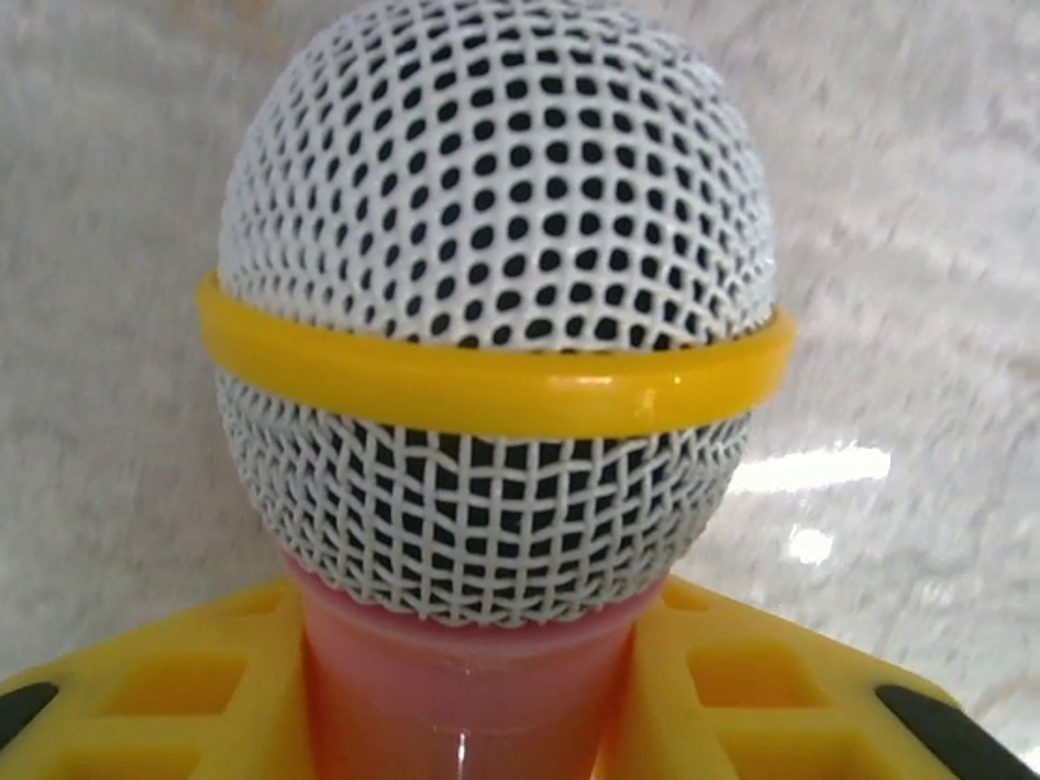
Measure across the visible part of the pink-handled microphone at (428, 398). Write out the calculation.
True size ≈ 4.7 cm
Edge pixels: (228, 434), (790, 333)
Apparent size = √((790 − 228)² + (434 − 333)²) = 571 px
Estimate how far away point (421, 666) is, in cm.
6.1
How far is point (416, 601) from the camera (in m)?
0.058
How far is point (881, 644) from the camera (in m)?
0.110
